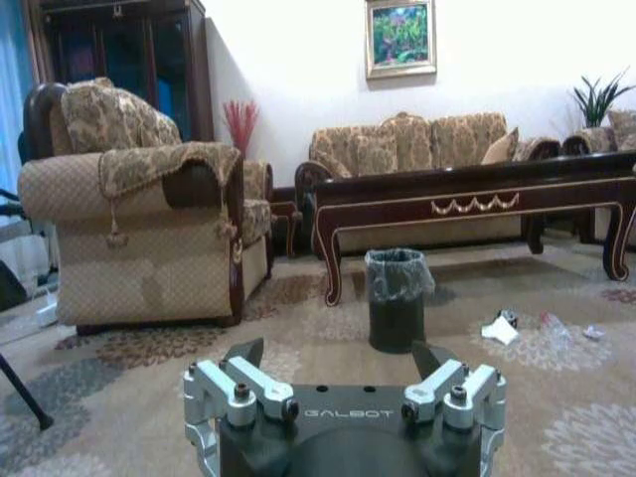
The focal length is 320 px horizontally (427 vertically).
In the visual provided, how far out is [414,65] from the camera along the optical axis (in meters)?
3.518

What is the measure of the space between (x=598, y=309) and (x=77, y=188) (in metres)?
2.293

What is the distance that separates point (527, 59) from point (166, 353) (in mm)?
4018

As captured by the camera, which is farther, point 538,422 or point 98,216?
point 98,216

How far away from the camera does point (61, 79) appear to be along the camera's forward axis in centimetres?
327.5

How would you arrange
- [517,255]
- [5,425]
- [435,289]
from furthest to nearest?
[517,255] → [435,289] → [5,425]

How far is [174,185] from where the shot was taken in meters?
1.369

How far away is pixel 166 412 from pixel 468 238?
2506 mm

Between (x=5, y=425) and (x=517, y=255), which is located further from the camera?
(x=517, y=255)

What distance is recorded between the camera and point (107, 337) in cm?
155.2

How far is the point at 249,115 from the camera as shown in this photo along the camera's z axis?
11.753 feet

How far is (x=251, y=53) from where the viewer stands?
360.0 centimetres

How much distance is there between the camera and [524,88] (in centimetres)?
348.7

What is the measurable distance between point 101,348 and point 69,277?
35.3 centimetres

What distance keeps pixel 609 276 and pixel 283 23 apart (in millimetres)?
3330

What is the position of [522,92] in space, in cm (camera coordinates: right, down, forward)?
(220.0, -120.1, 349.1)

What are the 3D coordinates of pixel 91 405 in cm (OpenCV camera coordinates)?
(-74.2, 40.5, 103.0)

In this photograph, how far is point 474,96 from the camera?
3.522 m

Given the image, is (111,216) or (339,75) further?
(339,75)

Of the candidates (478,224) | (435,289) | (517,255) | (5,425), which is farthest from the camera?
(478,224)

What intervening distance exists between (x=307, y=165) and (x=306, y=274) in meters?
0.794

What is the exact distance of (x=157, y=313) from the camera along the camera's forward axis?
1.534 metres

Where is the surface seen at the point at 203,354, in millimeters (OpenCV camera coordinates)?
(-483, 352, 1309)
